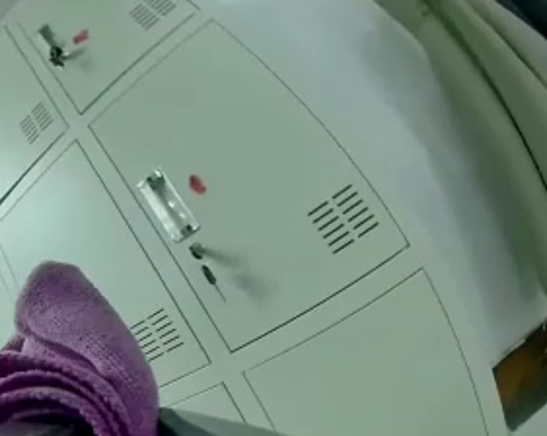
How far is the point at [316, 296] to the point at [106, 399]? (Unit: centimetres) No need to be exact. Answer in JSON.
=> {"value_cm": 33}
How far is the point at [392, 310] to the point at [78, 244]? (Unit: centimetres) No need to be exact. Answer in JSON.
=> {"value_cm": 46}
How far is the point at [322, 374] to the point at [49, 388]? (Unit: centimetres) No need to be exact. Answer in JSON.
=> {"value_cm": 37}
